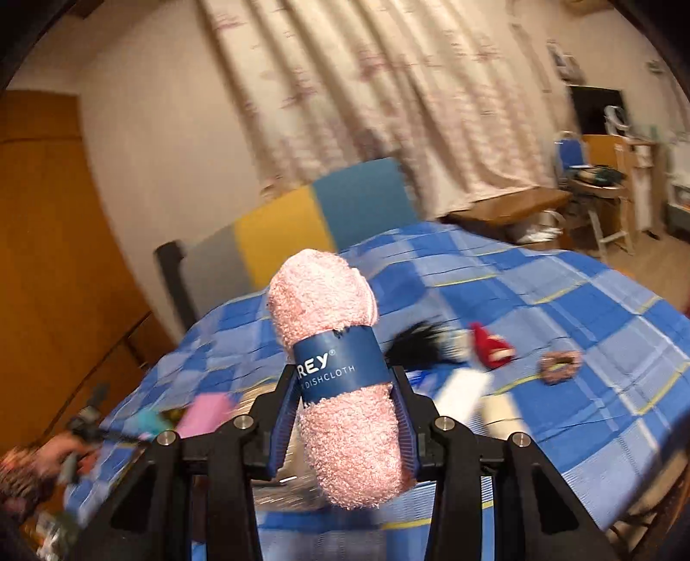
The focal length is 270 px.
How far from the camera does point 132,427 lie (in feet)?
1.882

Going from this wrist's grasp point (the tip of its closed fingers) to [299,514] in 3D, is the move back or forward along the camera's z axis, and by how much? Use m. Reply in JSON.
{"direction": "forward", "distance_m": 0.127}

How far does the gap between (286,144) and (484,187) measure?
38.65 inches

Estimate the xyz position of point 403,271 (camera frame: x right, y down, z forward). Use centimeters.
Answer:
(15.8, -7.8, 67.5)

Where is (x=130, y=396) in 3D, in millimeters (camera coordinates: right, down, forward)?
(-900, 402, 799)

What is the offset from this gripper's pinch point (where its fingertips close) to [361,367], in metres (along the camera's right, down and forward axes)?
(0.006, -0.011, -0.030)

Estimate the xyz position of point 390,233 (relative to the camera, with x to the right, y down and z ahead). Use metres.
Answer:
(0.182, -0.260, 0.989)

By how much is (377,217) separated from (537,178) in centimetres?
96.4

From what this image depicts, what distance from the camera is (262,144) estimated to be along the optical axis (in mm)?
1072

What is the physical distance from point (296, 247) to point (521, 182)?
1172mm

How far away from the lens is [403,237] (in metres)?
0.911

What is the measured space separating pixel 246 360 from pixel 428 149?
1.176 metres

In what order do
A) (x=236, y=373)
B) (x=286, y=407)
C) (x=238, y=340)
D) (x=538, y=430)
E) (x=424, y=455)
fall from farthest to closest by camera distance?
(x=238, y=340)
(x=236, y=373)
(x=538, y=430)
(x=286, y=407)
(x=424, y=455)

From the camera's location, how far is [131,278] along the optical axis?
1.284m

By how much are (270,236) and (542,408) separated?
3.570 ft

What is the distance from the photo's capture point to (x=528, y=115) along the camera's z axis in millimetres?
860

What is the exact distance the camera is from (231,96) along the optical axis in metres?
0.986

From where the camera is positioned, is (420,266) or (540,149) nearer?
(420,266)

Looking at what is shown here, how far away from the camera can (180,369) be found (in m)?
0.813

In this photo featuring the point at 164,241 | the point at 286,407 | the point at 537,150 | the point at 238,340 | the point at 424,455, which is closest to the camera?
the point at 424,455

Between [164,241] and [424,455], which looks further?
[164,241]

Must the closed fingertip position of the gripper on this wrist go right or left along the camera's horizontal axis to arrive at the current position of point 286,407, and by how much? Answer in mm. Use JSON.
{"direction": "left", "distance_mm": 21}

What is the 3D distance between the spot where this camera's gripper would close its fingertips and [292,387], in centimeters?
3.8

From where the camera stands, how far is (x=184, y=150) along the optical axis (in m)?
1.081

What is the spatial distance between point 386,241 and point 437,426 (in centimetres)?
89.5

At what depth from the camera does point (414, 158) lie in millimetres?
1014

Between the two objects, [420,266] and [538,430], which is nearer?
[538,430]
